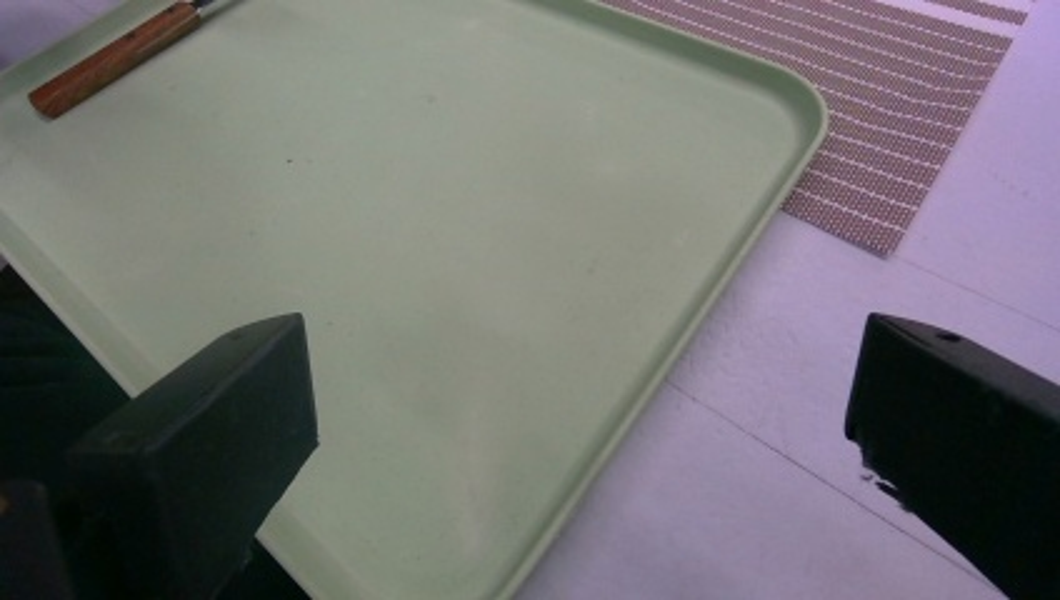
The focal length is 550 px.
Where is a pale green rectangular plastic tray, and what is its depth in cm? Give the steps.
Pixel: (481, 178)
Edge pixels: (48, 300), (711, 300)
Size in pixels = 711 - 48 = 663 px
Actual size ≈ 26.0 cm
Distance from the camera = focal length * actual size / size in pixels = 550 * 26.0 / 663 = 21.6 cm
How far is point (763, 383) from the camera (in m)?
0.183
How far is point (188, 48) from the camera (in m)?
0.308
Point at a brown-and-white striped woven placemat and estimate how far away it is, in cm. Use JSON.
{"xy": [898, 56], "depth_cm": 25.4}
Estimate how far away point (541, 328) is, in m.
0.197
